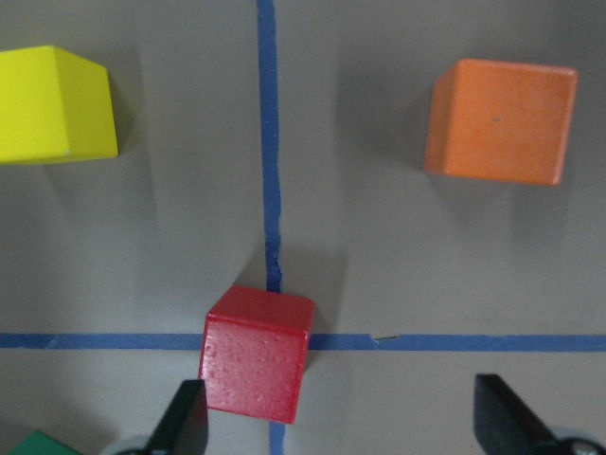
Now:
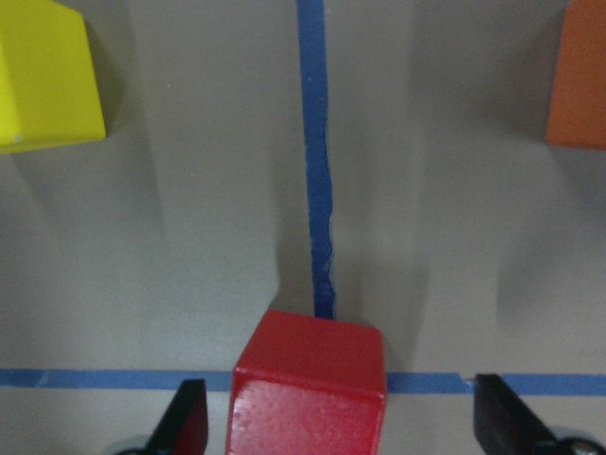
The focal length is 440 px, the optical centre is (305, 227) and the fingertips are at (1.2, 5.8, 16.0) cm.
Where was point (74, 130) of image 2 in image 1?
[96, 150]
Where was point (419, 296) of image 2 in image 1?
[341, 277]
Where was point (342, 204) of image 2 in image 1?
[287, 209]
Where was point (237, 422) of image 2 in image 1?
[207, 353]
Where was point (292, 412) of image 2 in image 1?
[246, 345]
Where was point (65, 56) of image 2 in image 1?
[95, 98]
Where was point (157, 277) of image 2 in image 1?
[150, 260]
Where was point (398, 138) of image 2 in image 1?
[326, 165]
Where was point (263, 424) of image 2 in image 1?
[226, 353]
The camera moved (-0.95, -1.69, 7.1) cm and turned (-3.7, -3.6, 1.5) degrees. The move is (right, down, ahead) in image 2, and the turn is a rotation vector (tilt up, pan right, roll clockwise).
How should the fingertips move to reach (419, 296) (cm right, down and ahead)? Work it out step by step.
Same point in image 1: (341, 277)
Lens distortion: small
With the camera's turn undone = (341, 277) rotated by (3.7, 3.6, -1.5) degrees = (370, 247)
Parallax in x = 370 − 419 = -49 px
Pixels from centre = 370 − 305 = 65 px
Depth = (focal length × move right − pixels from centre × move ahead) ÷ parallax = (440 × (-0.95) − 65 × 7.1) ÷ (-49) = (-418 − 461.5) ÷ (-49) = -879.5 ÷ (-49) = 17.9 cm
Right of the camera = (x − centre x) × depth ÷ focal length = (419 − 305) × 17.9 ÷ 440 = 4.6 cm
Down from the camera = (y − centre y) × depth ÷ focal length = (296 − 227) × 17.9 ÷ 440 = 2.8 cm
From the fingertips = (right, down, depth) − fingertips = (4.6, 2.8, 17.9) − (1.2, 5.8, 16.0) = (3.4, -3.0, 1.9) cm
Between the fingers? no
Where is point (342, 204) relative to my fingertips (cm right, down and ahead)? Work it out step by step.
Same point in image 1: (287, 209)
Lens distortion: small
With the camera's turn undone = (287, 209) rotated by (3.7, 3.6, -1.5) degrees = (314, 181)
Parallax in x = 314 − 342 = -28 px
Pixels from centre = 314 − 305 = 9 px
Depth = (focal length × move right − pixels from centre × move ahead) ÷ parallax = (440 × (-0.95) − 9 × 7.1) ÷ (-28) = (-418 − 63.9) ÷ (-28) = -481.9 ÷ (-28) = 17.2 cm
Right of the camera = (x − centre x) × depth ÷ focal length = (342 − 305) × 17.2 ÷ 440 = 1.4 cm
Down from the camera = (y − centre y) × depth ÷ focal length = (204 − 227) × 17.2 ÷ 440 = -0.9 cm
From the fingertips = (right, down, depth) − fingertips = (1.4, -0.9, 17.2) − (1.2, 5.8, 16.0) = (0.2, -6.7, 1.2) cm
Between the fingers? no
